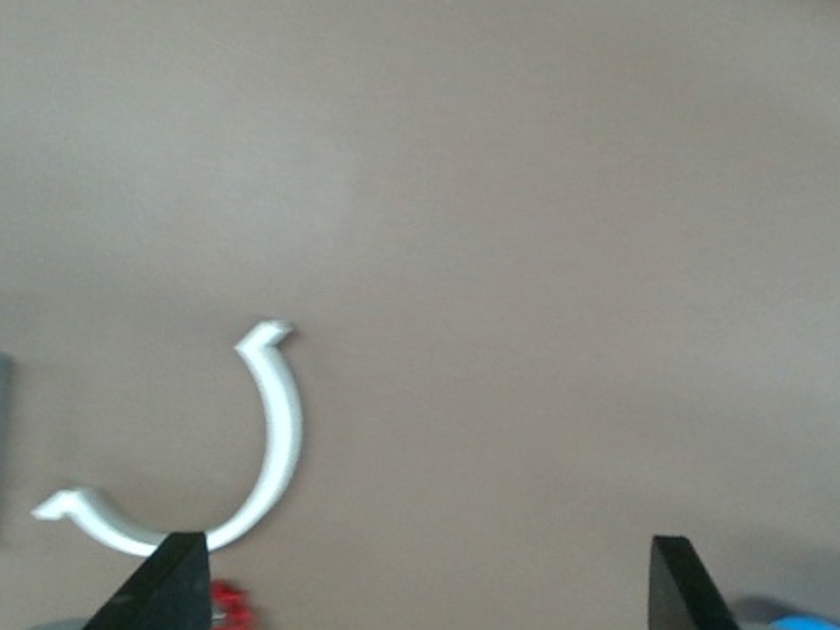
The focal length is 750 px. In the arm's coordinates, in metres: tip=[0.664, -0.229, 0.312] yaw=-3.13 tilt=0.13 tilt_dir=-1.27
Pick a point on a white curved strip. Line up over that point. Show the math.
White curved strip: pixel (81, 505)
Spot straight below the gripper: (480, 406)
Error right in the image ≈ -0.258 m
Error up in the image ≈ -0.059 m
Image right, in the arm's axes = (cos(yaw), sin(yaw)) = (cos(-3.13), sin(-3.13)) = (-1.000, -0.012)
Image up, in the arm's axes = (-sin(yaw), cos(yaw)) = (0.012, -1.000)
Move = error right * image right + error up * image up = -0.258 * (-1.000, -0.012) + (-0.059) * (0.012, -1.000) = (0.257, 0.062) m
New position = tip + move = (0.664, -0.229) + (0.257, 0.062) = (0.921, -0.167) m
Length of the move = sqrt(0.257^2 + 0.062^2) = 0.264 m
Lined up before moving (within 0.02 m)? 0.264 >= 0.02, so no
